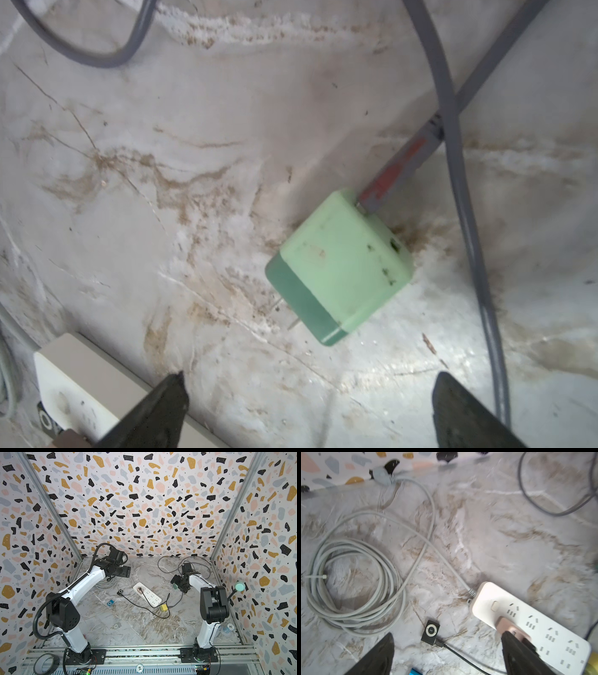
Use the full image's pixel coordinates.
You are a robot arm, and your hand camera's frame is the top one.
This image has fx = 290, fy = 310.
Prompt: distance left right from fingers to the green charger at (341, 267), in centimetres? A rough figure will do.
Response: In the left-right direction, the green charger at (341, 267) is displaced from the claw by 1 centimetre to the right.

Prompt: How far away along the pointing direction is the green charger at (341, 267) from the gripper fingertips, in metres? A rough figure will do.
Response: In the pointing direction, the distance still to close between the jaws and the green charger at (341, 267) is 0.02 metres.

